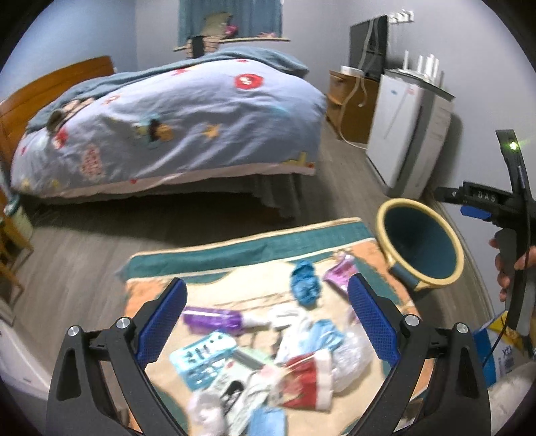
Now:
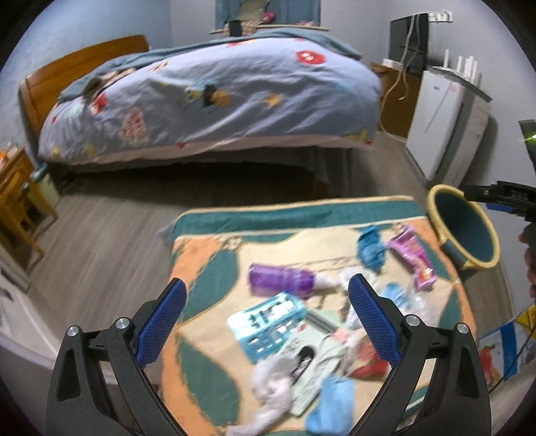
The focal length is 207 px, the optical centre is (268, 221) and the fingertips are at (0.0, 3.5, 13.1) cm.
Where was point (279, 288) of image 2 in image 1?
[212, 327]
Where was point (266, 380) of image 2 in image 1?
[197, 409]
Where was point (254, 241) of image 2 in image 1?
[191, 282]
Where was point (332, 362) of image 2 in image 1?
[260, 395]
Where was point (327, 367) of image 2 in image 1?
[256, 399]
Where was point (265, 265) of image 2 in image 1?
[198, 306]
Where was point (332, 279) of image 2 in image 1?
[261, 318]
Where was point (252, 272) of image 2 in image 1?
[186, 314]
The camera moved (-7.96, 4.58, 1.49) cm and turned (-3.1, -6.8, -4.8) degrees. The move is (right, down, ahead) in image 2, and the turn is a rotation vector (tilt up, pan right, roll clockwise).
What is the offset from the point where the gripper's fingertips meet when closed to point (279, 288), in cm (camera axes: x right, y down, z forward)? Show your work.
Same point in image 1: (212, 327)
Lens distortion: too large to triangulate
Depth by eye ≈ 27.3 cm
Right of the camera ≈ 1.5 cm
Down from the camera ≈ 9.1 cm
From the fingertips = (right, down, depth) - fingertips = (1.5, 9.1, 27.3) - (0.0, 3.5, 13.1) = (1.5, 5.6, 14.2) cm
Between the fingers? no
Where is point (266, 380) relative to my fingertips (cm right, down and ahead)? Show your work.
Same point in image 1: (197, 409)
Lens distortion: too large to triangulate
Depth by eye ≈ 17.9 cm
Right of the camera ≈ -0.2 cm
Down from the camera ≈ 17.5 cm
From the fingertips = (right, down, depth) - fingertips = (-0.2, 17.5, 17.9) - (0.0, 3.5, 13.1) = (-0.2, 14.0, 4.8) cm
Between the fingers? no
